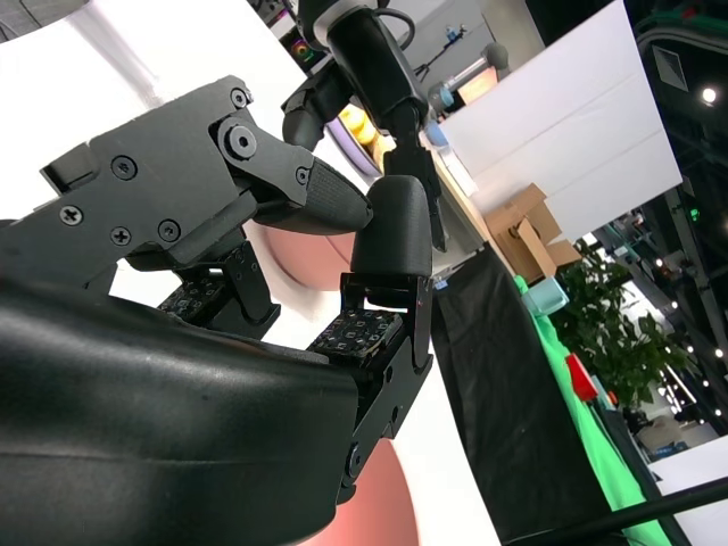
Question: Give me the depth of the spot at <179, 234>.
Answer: 7.8 centimeters

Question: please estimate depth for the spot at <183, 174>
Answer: 7.9 centimeters

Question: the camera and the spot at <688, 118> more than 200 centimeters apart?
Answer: yes

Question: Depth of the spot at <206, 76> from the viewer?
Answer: 47.3 centimeters

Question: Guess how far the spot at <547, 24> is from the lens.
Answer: 391.3 centimeters

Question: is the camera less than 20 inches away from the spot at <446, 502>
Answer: yes

